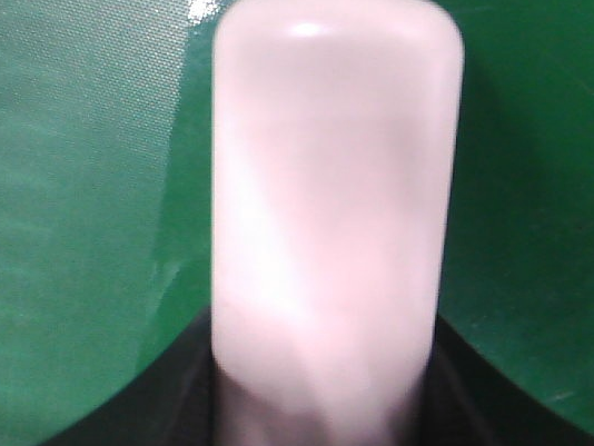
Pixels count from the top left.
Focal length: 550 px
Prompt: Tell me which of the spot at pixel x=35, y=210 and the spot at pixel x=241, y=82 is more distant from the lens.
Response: The farther one is the spot at pixel x=35, y=210.

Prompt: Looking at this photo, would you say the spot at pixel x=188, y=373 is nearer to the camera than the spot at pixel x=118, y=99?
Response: Yes.

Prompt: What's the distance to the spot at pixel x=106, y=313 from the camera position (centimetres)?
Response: The camera is 22 centimeters from the spot at pixel x=106, y=313.

